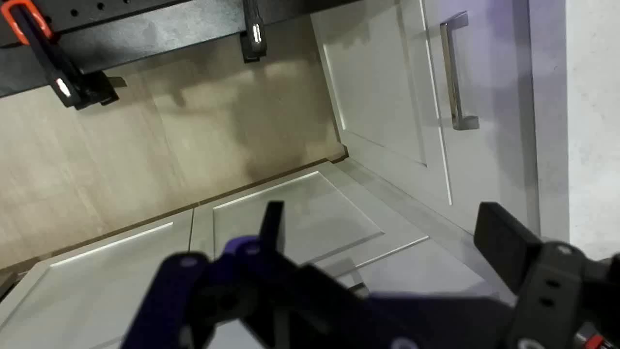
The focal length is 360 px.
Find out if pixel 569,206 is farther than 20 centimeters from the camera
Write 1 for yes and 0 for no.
1

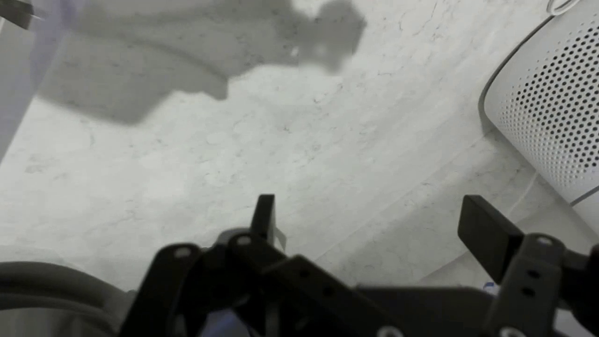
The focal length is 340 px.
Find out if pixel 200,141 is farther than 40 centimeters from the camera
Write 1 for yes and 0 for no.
0

